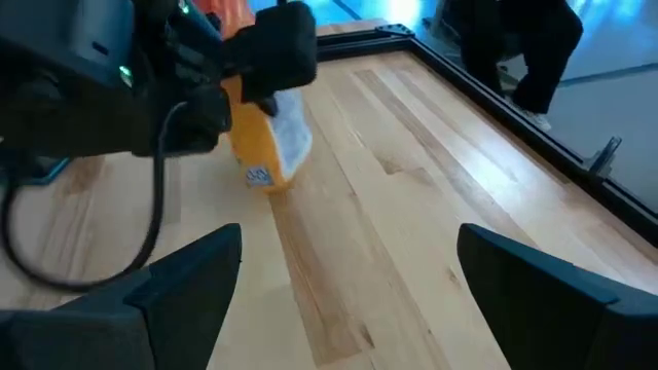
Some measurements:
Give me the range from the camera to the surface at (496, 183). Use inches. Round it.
15in
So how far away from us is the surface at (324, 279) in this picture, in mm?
297mm
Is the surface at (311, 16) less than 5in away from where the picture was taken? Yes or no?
no
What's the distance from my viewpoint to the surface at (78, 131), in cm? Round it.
14cm
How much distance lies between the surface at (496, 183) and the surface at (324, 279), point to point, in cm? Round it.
23cm
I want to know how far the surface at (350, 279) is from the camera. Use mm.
297mm
